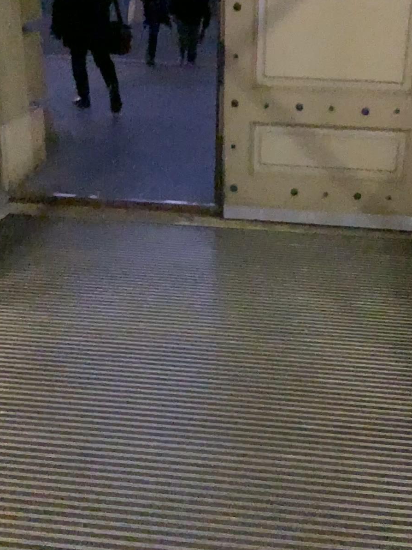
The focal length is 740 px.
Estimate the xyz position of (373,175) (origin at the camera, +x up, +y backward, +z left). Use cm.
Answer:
(57, -418, -97)

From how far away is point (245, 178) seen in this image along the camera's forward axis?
171 inches

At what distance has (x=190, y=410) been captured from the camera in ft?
8.86

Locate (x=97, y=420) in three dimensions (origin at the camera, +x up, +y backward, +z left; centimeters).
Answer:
(-50, -264, 37)

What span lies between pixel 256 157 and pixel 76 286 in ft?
4.39

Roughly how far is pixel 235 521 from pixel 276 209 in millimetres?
2452

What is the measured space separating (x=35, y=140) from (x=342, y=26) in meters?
2.24

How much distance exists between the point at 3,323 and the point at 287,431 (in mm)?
1381

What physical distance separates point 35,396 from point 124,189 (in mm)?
2167

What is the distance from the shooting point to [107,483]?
235 cm

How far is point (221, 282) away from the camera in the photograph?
365 centimetres

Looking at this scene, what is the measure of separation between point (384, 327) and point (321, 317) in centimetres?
28

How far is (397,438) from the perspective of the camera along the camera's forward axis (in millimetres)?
2528

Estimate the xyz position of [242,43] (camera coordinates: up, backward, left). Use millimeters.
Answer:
(1286, -4011, -200)

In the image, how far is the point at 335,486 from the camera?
2317mm

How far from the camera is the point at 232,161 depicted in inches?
170

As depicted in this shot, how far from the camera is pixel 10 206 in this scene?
4523 mm

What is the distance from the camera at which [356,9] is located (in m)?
3.81
